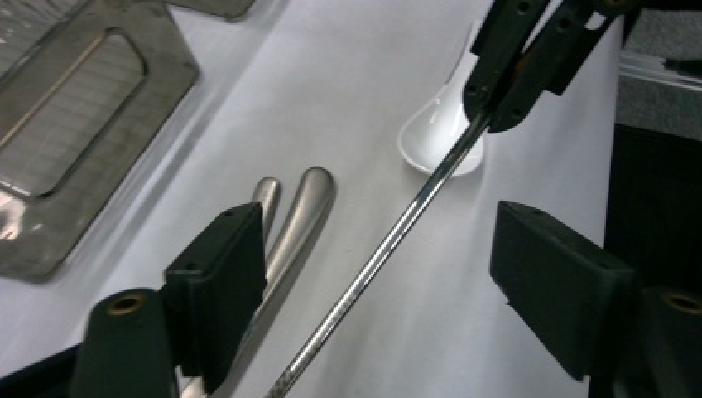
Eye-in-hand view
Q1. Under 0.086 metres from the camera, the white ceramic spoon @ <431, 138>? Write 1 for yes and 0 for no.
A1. 0

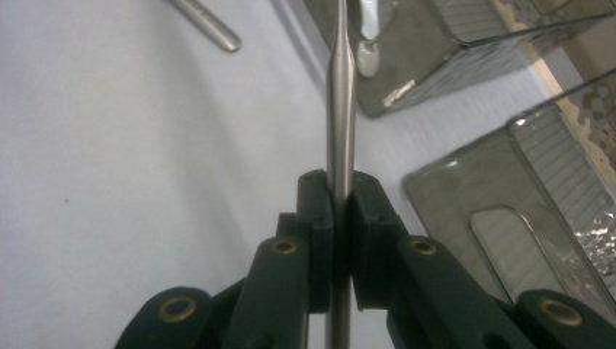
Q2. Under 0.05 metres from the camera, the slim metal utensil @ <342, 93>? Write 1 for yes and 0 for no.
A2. 0

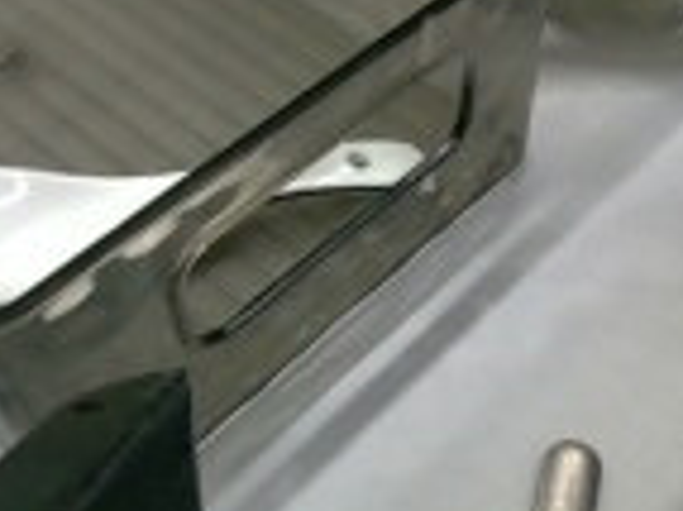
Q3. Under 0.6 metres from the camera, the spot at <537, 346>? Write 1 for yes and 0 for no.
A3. 1

